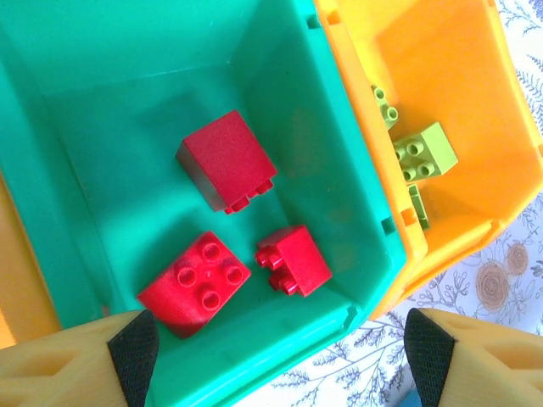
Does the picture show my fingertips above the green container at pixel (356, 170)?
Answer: No.
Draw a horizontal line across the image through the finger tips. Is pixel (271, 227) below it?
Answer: No.
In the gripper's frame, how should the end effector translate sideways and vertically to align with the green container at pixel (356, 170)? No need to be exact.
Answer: Right by 3 centimetres / up by 3 centimetres.
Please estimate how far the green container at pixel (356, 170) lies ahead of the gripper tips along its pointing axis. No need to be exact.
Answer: 6 centimetres.
